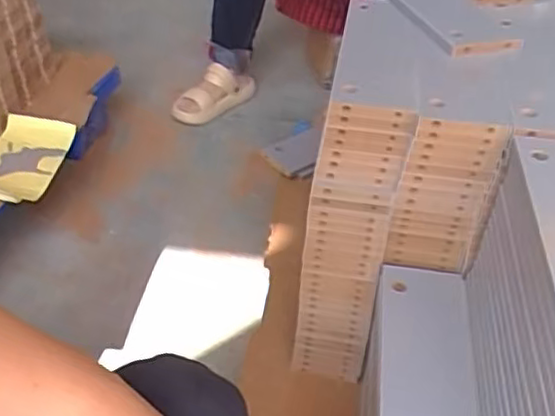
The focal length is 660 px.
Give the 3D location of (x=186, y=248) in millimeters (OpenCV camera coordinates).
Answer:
(-162, 72, 1171)

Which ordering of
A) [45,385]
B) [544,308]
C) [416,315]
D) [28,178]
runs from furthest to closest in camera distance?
[28,178] > [416,315] > [544,308] > [45,385]

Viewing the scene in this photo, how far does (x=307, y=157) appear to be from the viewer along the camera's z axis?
109.4 centimetres

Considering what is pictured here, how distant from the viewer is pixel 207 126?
1.47 metres

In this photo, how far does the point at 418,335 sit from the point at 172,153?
873 millimetres

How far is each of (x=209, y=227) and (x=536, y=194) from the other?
2.630 ft

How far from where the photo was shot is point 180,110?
1.47m

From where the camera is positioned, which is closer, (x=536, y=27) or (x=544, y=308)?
(x=544, y=308)

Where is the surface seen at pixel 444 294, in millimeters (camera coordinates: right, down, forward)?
(174, 90, 688)

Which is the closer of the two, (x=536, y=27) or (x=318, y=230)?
(x=318, y=230)

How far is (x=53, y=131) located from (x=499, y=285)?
0.83 meters

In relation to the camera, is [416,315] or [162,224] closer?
[416,315]

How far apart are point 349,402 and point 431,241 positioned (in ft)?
0.75

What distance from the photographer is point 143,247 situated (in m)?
1.19

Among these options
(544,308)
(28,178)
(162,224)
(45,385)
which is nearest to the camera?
(45,385)

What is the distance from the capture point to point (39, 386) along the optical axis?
1.012 ft

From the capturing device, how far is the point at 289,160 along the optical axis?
3.643 feet

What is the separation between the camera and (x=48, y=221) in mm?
1231

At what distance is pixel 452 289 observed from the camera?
2.242ft

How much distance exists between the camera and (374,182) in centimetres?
64.0

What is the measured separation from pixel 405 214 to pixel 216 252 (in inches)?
22.24

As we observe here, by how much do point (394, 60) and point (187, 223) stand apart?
677 mm

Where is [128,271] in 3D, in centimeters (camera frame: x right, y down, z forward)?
(-26.4, 11.2, 116.0)
